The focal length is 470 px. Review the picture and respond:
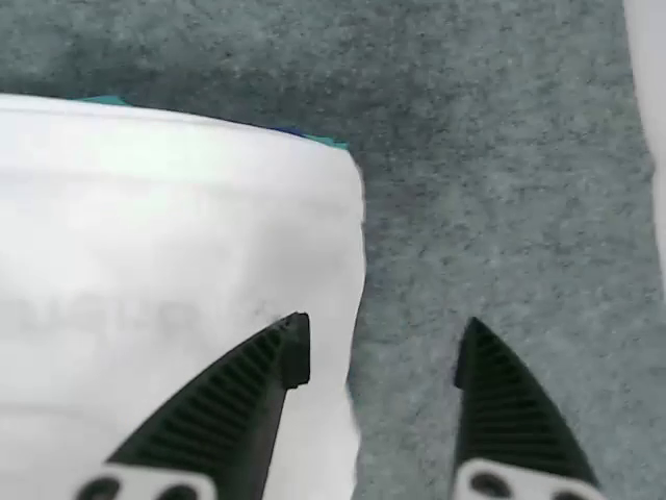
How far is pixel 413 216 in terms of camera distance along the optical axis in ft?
0.853

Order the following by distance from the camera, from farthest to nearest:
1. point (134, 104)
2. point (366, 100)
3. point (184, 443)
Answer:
point (366, 100) > point (134, 104) > point (184, 443)

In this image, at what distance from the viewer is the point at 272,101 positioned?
234 millimetres

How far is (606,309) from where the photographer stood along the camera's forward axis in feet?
0.999

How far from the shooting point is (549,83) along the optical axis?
289 mm

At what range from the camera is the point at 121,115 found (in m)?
0.164

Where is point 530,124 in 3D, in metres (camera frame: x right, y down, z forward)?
(0.113, -0.076, 0.284)

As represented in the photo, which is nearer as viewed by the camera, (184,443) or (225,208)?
(184,443)

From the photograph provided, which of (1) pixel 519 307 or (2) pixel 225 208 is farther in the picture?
(1) pixel 519 307

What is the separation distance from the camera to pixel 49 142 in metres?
0.160

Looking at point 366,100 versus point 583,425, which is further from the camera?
point 583,425

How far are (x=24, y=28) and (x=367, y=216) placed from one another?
176 millimetres

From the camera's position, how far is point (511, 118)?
28.0 cm

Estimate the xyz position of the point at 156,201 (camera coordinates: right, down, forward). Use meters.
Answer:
(-0.068, -0.018, 0.171)

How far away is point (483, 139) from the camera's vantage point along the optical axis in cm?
27.4

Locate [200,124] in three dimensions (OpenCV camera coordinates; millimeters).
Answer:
(-52, -46, 170)

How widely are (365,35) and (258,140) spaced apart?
0.113 metres

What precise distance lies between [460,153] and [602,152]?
0.344 feet

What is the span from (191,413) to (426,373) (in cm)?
19.2

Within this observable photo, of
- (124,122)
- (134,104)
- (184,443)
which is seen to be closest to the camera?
(184,443)

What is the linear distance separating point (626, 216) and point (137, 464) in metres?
0.325

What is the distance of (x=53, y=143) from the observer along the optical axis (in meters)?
0.161

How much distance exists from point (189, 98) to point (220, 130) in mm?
64
